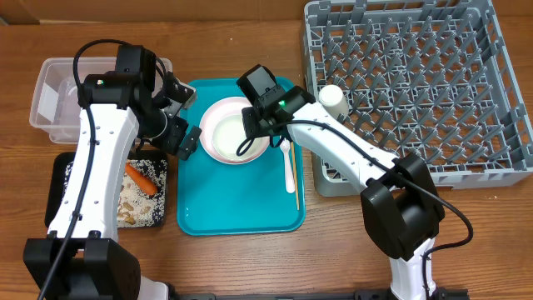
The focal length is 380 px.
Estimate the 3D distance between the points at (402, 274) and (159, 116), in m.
0.469
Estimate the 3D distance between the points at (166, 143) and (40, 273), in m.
0.311
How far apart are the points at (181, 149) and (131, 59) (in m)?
0.183
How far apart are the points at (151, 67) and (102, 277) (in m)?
0.337
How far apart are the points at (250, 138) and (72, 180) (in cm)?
39.6
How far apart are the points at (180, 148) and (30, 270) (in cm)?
32.9
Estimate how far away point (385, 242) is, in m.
0.514
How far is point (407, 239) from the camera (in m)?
0.498
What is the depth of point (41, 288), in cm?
42.2
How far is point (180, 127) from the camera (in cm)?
67.8
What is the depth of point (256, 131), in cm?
78.6
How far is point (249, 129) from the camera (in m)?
0.784
